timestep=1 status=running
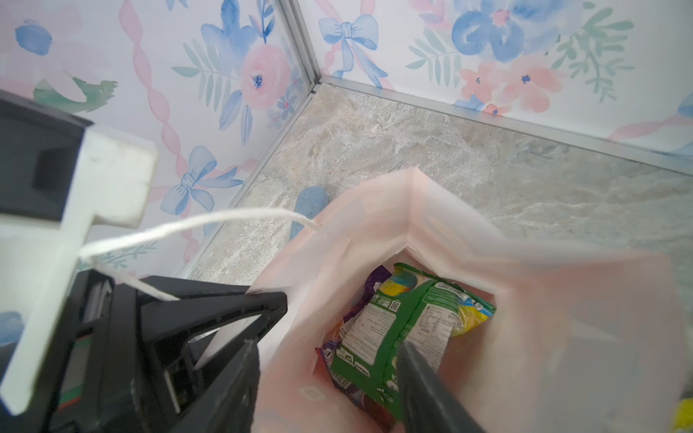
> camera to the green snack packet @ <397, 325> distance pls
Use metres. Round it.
About 0.27 meters
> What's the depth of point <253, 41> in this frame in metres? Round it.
About 0.49 meters
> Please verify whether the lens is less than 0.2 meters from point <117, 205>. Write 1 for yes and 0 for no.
1
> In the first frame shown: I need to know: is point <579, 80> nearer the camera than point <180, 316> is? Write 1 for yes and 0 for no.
0
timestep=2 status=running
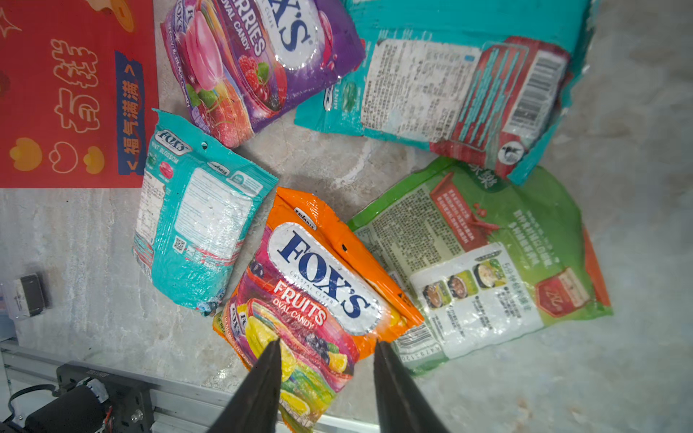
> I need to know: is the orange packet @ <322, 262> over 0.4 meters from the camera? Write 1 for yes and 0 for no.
0
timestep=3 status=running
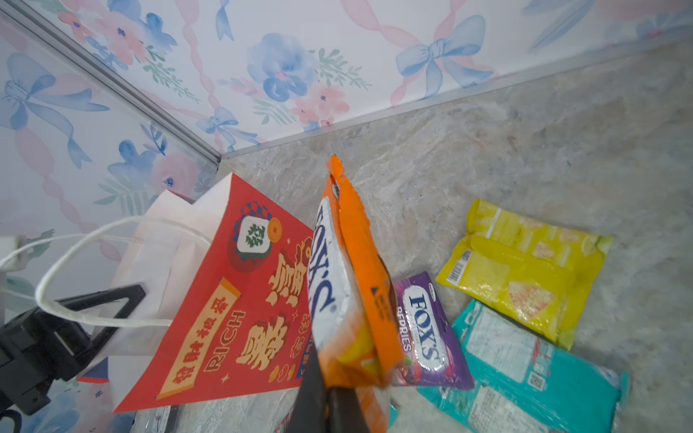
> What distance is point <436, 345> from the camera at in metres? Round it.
About 0.31 meters
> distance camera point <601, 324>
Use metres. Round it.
About 0.27 meters
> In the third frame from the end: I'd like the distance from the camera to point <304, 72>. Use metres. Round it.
About 0.63 meters
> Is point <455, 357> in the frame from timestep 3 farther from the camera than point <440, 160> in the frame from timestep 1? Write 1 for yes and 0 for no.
0
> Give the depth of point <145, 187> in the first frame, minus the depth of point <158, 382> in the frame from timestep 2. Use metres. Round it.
-0.22 meters
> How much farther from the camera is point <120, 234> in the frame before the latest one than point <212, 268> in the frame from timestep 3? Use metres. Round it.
0.08 meters
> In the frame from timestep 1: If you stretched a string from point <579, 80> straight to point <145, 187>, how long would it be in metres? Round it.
About 0.53 meters
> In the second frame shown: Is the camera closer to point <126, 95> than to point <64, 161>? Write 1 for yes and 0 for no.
0
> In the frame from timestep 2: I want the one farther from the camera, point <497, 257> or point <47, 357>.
Point <47, 357>
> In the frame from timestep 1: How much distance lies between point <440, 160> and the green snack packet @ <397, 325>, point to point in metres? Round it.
About 0.29 meters
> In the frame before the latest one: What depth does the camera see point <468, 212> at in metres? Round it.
About 0.16 meters
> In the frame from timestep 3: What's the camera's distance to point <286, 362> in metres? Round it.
About 0.33 meters
